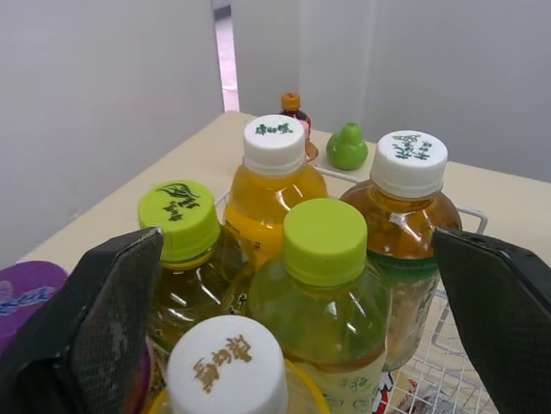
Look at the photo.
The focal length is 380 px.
Question: How far back from the lens is pixel (171,96)?
Answer: Maybe 86.2 centimetres.

Question: how far between pixel (418,371) and the purple-capped bottle at (12,294)
Answer: Estimated: 34.6 centimetres.

Question: The purple-capped bottle at (12,294) is less than 8 centimetres from camera, true? Write 1 for yes and 0 for no.
Answer: 0

Question: which one closer to camera, pixel (239,48) or pixel (418,371)?
Answer: Pixel (418,371), I think.

Question: depth from camera for pixel (170,389)
Answer: Looks like 8.8 centimetres.

Question: what depth is pixel (174,77) at
Answer: 84.9 centimetres from the camera.

Question: In terms of depth, which comes first from the camera: pixel (213,57) or pixel (398,405)?
Answer: Pixel (398,405).

